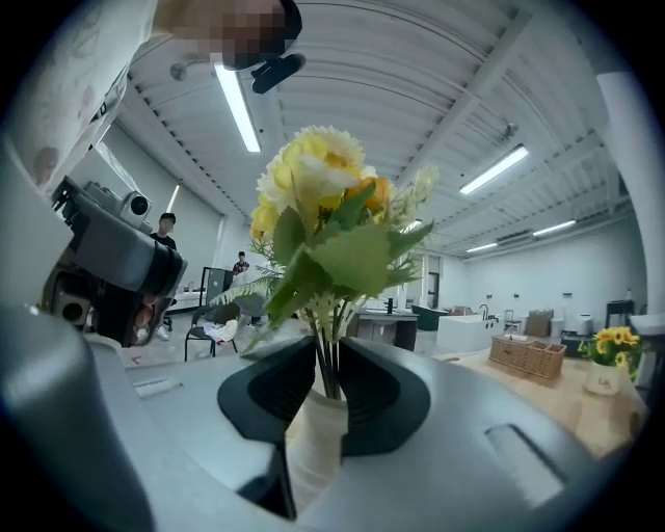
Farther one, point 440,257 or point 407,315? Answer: Point 440,257.
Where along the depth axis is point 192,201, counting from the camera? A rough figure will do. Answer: 263 cm.
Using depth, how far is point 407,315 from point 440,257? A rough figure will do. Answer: 412 cm.
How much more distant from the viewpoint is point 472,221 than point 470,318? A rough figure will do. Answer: 66 cm.
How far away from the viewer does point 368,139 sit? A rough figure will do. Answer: 175 cm.
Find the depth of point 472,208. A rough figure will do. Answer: 259 cm.
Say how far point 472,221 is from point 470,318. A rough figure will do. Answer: 236 cm.
